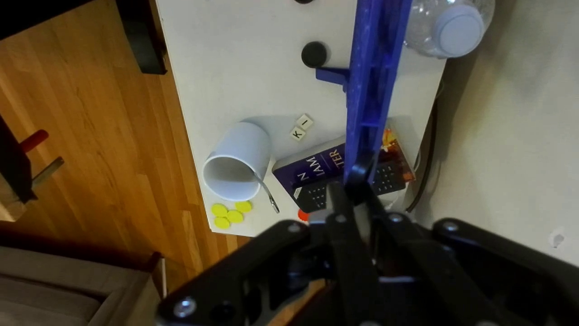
> Estimate how far the spot at column 199, row 95 lies from the spot at column 83, row 55 in the physical scene.
(A) 93.6 cm
(B) 297.6 cm
(C) 166.9 cm
(D) 530.6 cm
A
> What's the range from the camera to the spot at column 83, row 55?
(A) 245.3 cm
(B) 114.7 cm
(C) 78.5 cm
(D) 167.8 cm
B
> Kindly provide the distance between the spot at column 253, row 25 and the spot at column 287, row 222.
(A) 60.2 cm
(B) 34.4 cm
B
> The spot at column 548, row 37 — depth?
(A) 40.9 cm
(B) 28.4 cm
B
> What's the additional depth of the spot at column 118, row 299 compared with the spot at column 199, row 95?
(A) 526.6 cm
(B) 55.0 cm
(C) 116.7 cm
(D) 247.9 cm
C
> I'd like the distance from the camera to the spot at column 556, row 212.
(A) 44.7 cm
(B) 25.9 cm
(C) 133.4 cm
(D) 77.2 cm
B
> Depth check: which is nearer the camera, the spot at column 287, row 222 or the spot at column 253, row 25?
(A) the spot at column 253, row 25
(B) the spot at column 287, row 222
B
